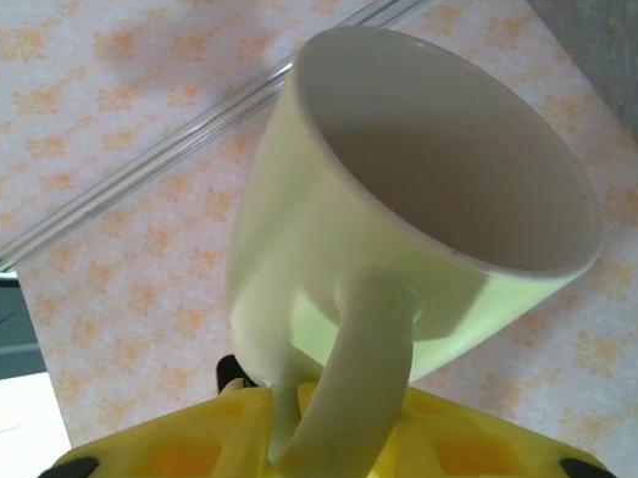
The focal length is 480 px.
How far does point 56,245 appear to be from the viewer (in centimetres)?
83.9

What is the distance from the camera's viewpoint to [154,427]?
0.239 ft

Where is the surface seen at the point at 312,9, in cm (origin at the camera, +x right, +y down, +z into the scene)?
(-0.8, -31.8, 65.0)

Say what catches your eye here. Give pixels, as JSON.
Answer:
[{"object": "mug", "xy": [421, 220]}]

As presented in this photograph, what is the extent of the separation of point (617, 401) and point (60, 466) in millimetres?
658

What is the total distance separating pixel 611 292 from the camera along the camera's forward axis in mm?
580

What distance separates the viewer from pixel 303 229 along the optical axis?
86mm

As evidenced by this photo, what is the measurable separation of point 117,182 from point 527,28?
0.670m

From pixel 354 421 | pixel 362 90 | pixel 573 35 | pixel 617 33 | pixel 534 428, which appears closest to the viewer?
pixel 354 421

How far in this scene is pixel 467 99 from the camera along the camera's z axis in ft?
0.419

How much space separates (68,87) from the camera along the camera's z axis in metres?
0.586

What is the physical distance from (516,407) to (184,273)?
510mm

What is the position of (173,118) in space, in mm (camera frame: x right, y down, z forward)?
(-224, -186, 736)

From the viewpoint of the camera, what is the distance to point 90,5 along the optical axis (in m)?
0.498

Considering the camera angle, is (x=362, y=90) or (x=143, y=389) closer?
(x=362, y=90)

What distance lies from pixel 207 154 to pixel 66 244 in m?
0.304

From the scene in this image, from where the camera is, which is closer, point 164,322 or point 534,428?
point 534,428

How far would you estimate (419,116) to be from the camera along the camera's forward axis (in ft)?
0.426
